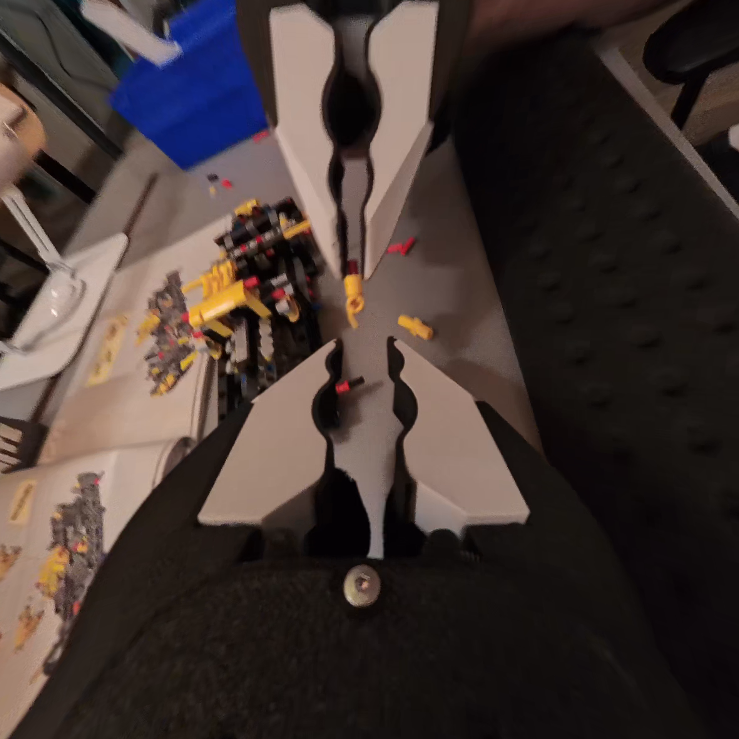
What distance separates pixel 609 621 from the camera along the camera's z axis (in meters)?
0.049

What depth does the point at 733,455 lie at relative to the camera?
4.19 inches

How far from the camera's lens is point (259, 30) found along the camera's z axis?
0.120m

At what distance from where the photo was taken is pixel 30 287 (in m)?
1.898

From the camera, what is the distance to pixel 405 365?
0.373 feet

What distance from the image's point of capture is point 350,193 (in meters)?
0.293

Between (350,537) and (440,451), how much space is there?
4.49 inches

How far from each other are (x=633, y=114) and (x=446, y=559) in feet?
0.847

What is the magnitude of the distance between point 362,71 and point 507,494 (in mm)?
186

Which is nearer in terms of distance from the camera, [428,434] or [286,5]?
[428,434]

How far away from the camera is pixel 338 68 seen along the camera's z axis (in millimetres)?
122

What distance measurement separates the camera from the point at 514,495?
0.068 m

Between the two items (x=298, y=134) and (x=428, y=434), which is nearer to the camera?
(x=428, y=434)

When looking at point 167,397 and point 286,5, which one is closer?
point 286,5

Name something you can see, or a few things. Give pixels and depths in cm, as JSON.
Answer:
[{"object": "black perforated mat", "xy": [619, 280], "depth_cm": 14.6}, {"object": "red pin", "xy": [353, 267], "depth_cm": 14.0}, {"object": "blue bin", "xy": [192, 92], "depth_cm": 37.8}]

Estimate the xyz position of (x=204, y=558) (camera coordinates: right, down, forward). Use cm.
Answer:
(-3.0, 3.5, 5.7)

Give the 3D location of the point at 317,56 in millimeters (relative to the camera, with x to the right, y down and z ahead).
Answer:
(-20, -121, 120)

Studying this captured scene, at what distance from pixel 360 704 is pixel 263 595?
0.064 ft
